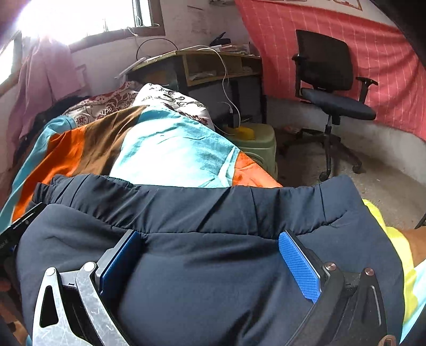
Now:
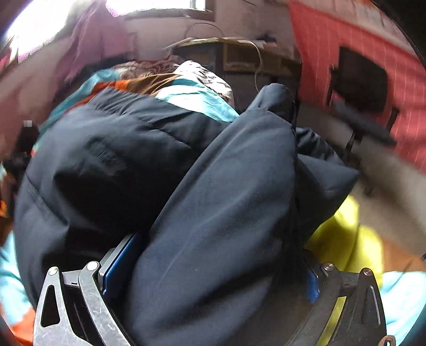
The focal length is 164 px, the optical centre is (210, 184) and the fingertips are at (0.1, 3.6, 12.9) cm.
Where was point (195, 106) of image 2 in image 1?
[179, 148]
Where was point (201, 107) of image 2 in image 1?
[187, 148]
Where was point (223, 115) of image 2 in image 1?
[214, 149]
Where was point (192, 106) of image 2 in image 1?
[175, 148]
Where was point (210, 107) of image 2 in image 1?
[197, 144]
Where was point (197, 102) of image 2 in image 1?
[179, 142]
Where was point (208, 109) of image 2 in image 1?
[195, 148]
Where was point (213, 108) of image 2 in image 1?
[200, 144]
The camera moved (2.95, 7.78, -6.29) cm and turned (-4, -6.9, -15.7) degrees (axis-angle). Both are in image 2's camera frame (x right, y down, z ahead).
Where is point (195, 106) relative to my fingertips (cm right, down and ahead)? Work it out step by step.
Same point in image 1: (179, 148)
Lens distortion: too large to triangulate
Depth ≈ 29.5 cm
Right of the camera ≈ -3.0 cm
Down from the camera ≈ -15.2 cm
Offset = (right, down, depth) − fingertips = (-3.0, -15.2, 29.5) − (0.1, 3.6, 12.9) = (-3.1, -18.8, 16.6) cm
If I closed now, would that point be between the fingertips? no
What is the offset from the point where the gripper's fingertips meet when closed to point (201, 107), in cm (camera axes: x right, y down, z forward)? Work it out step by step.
Same point in image 1: (187, 148)
Lens distortion: too large to triangulate
Depth ≈ 29.7 cm
Right of the camera ≈ -1.7 cm
Down from the camera ≈ -15.1 cm
Offset = (right, down, depth) − fingertips = (-1.7, -15.1, 29.7) − (0.1, 3.6, 12.9) = (-1.8, -18.7, 16.8) cm
If I closed now, would that point be between the fingertips? no
